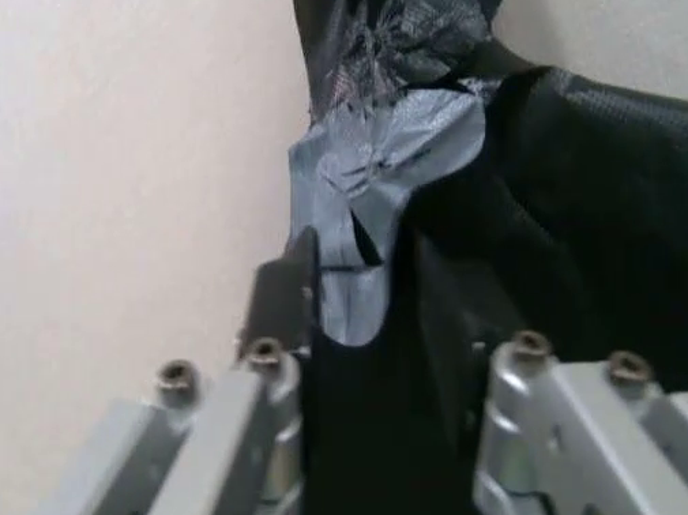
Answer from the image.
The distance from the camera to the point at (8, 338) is 350 mm.
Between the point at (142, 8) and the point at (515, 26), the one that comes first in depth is the point at (515, 26).
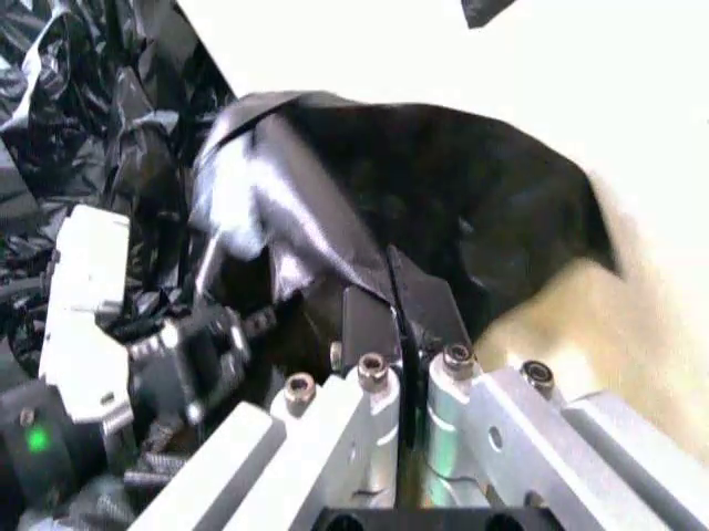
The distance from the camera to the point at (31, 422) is 141 mm.
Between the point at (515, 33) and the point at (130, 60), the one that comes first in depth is the point at (515, 33).
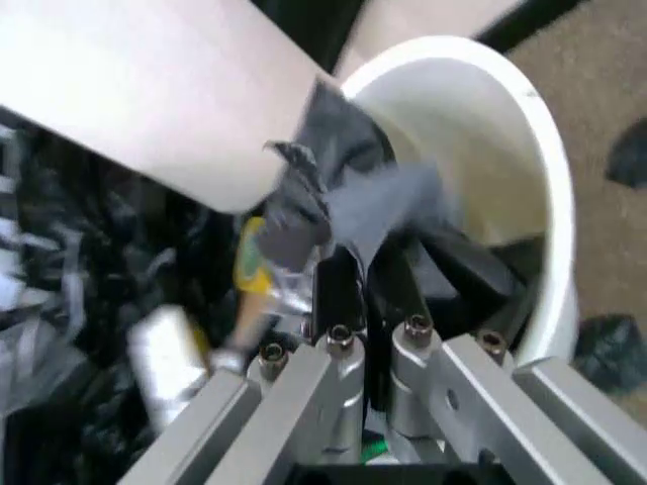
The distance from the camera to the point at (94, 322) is 650 mm.
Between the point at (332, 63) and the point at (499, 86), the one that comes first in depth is the point at (499, 86).
